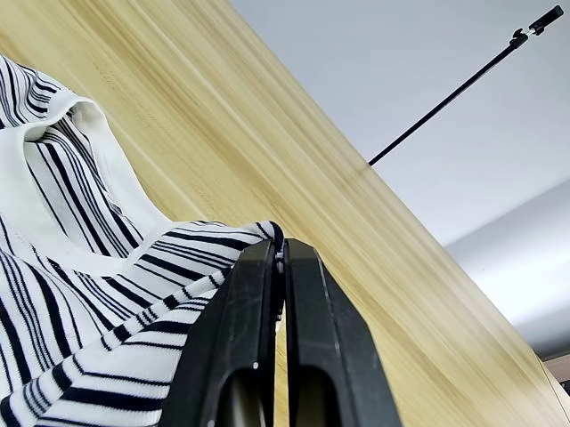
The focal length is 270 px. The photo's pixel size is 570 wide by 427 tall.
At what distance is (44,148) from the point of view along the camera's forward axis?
169 mm

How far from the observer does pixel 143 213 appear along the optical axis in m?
0.19

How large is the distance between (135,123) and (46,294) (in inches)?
7.01

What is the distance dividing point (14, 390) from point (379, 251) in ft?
1.51

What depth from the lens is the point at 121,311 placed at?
0.14 metres

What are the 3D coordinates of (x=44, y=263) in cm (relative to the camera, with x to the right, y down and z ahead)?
(-12.2, 1.8, 13.7)

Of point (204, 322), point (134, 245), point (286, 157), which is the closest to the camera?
point (204, 322)

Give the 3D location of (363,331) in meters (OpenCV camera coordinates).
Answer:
(0.018, 0.023, 0.060)

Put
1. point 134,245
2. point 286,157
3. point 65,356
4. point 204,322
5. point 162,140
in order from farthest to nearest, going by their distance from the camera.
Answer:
1. point 286,157
2. point 162,140
3. point 134,245
4. point 65,356
5. point 204,322

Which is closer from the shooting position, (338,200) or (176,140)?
(176,140)

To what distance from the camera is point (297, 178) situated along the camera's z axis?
41.7cm

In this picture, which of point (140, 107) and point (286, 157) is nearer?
point (140, 107)

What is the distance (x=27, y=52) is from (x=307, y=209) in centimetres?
31.4

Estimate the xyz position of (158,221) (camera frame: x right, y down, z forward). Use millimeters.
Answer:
(-89, -5, 194)

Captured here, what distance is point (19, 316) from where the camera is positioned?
0.389 feet

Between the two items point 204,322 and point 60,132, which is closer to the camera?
point 204,322

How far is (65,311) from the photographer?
0.13 metres

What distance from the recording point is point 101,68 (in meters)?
0.26

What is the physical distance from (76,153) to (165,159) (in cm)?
7.5

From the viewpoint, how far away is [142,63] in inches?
12.40

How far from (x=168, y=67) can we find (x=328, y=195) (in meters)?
0.29

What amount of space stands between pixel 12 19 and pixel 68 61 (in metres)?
0.06

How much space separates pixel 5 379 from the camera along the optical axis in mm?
104
